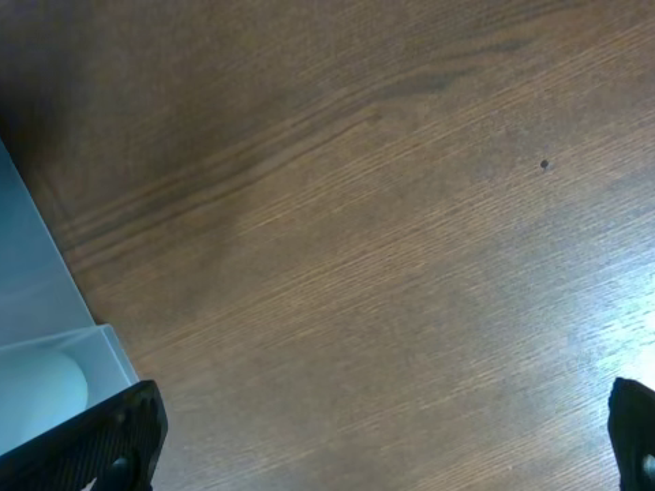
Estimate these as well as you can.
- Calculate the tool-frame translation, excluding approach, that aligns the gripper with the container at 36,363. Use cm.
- left: 20.4 cm; down: 10.2 cm
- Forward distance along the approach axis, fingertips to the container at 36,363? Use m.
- around 0.134 m
